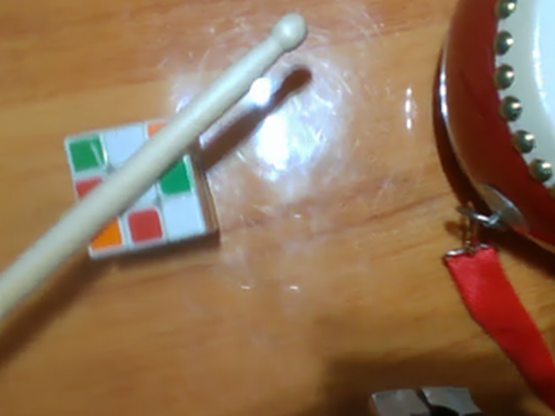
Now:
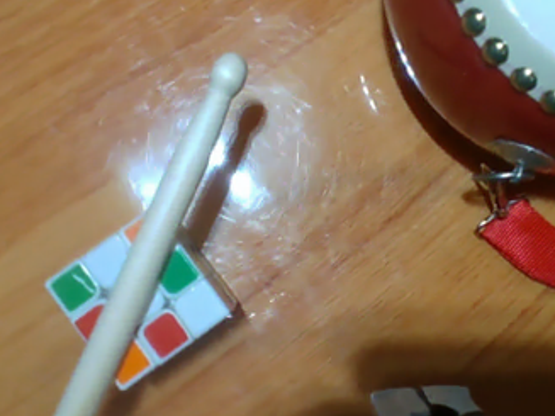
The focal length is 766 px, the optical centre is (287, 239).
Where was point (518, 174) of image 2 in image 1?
[492, 221]
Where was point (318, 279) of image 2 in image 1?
[294, 239]
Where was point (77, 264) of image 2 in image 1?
[98, 135]
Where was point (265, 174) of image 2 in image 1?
[287, 131]
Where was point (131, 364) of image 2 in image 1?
[107, 237]
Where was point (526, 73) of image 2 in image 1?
[527, 138]
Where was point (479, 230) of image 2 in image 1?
[446, 257]
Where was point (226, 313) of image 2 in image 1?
[203, 232]
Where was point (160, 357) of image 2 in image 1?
[133, 243]
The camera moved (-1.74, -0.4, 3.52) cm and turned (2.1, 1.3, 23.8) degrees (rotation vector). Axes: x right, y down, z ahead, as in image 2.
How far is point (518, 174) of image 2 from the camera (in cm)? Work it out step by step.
Match in image 1: (492, 221)
Lens distortion: small
With the camera's turn undone = (492, 221) rotated by (-2.1, -1.3, -23.8) degrees = (455, 171)
Shift in x = 455 - 518 = -63 px
Pixels from centre = 455 - 287 = 168 px
Depth = (focal length · move right - pixels from centre · move ahead) / shift = (766 · (-1.74) - 168 · 3.52) / (-63) = (-1332.84 - 591.36) / (-63) = -1924.2 / (-63) = 30.5 cm
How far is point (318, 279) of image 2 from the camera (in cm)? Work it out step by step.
Match in image 1: (294, 239)
Lens distortion: small
With the camera's turn undone = (294, 239) rotated by (-2.1, -1.3, -23.8) degrees = (282, 267)
Shift in x = 282 - 318 = -36 px
Pixels from centre = 282 - 287 = -5 px
Depth = (focal length · move right - pixels from centre · move ahead) / shift = (766 · (-1.74) - (-5) · 3.52) / (-36) = (-1332.84 - (-17.6)) / (-36) = -1315.24 / (-36) = 36.5 cm
